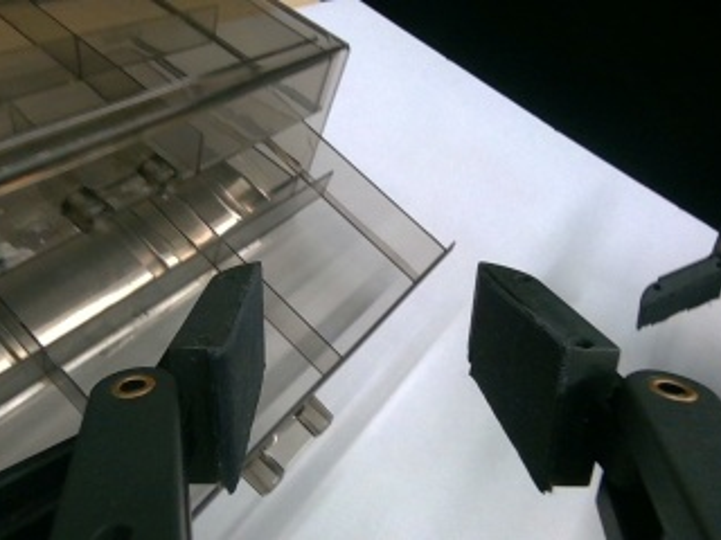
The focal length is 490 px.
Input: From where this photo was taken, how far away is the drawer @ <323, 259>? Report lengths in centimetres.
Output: 27.1 centimetres
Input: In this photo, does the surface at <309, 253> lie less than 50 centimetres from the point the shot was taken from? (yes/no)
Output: yes
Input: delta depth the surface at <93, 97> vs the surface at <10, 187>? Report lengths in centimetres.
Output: 7.1 centimetres
